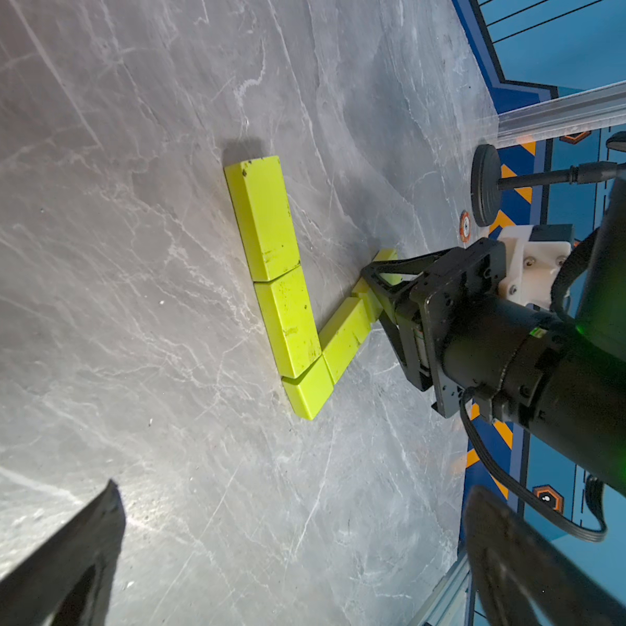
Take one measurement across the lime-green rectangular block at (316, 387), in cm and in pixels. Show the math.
True size ≈ 3.3 cm
Endpoints: (290, 401), (332, 380)
Size in the image = √((332 - 290)² + (401 - 380)²) = 47 px
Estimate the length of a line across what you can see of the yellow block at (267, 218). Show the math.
True size ≈ 3.0 cm
Endpoints: (238, 225), (290, 213)
Size in the image = √((290 - 238)² + (225 - 213)²) = 53 px
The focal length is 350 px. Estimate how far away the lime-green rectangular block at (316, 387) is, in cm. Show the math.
Distance from the camera = focal length × true size / size in the image = 350 × 3.3 / 47 = 24.6 cm
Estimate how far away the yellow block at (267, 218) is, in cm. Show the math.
Distance from the camera = focal length × true size / size in the image = 350 × 3.0 / 53 = 19.8 cm
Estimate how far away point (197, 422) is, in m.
0.184
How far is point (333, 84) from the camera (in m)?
0.252
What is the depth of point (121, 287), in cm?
15.0
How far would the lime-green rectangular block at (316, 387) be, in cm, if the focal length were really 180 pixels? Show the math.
Distance from the camera = focal length × true size / size in the image = 180 × 3.3 / 47 = 12.6 cm
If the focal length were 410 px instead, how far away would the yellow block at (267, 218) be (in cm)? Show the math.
Distance from the camera = focal length × true size / size in the image = 410 × 3.0 / 53 = 23.2 cm
